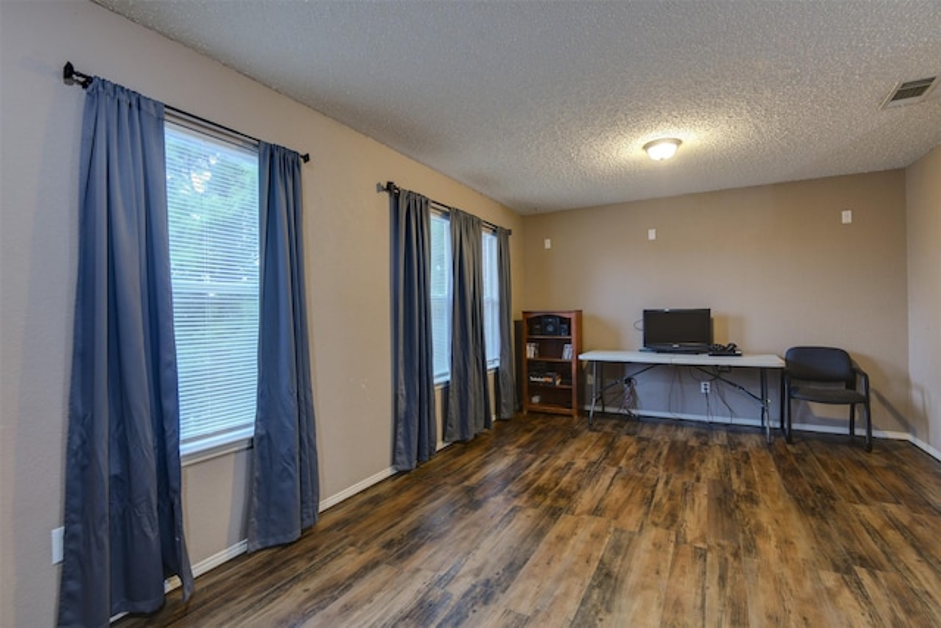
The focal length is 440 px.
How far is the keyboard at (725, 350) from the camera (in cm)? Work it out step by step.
Endpoints: (708, 351), (741, 351)
Physical size ≈ 33.8 cm
Size in the image = 741 - 708 = 33 px
Depth = focal length * physical size / size in the image = 440 * 33.8 / 33 = 450.7 cm
